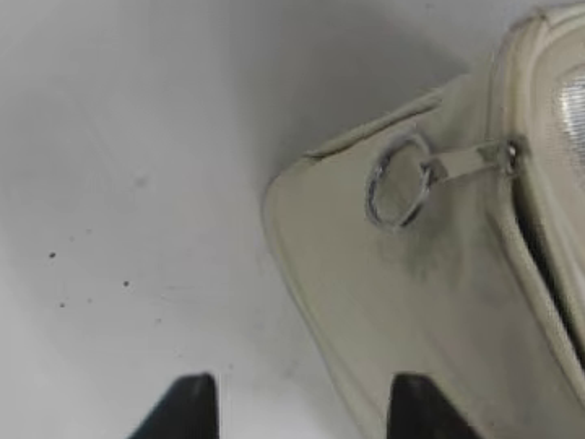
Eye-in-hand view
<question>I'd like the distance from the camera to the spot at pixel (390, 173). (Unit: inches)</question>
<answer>9.3 inches.</answer>
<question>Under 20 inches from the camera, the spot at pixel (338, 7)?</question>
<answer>Yes.</answer>
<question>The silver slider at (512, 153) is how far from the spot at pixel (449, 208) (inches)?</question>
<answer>1.0 inches.</answer>
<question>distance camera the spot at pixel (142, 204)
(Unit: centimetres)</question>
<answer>29.7 centimetres.</answer>
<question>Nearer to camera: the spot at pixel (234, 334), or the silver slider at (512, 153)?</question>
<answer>The silver slider at (512, 153).</answer>
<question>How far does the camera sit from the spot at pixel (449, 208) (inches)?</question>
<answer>8.5 inches.</answer>
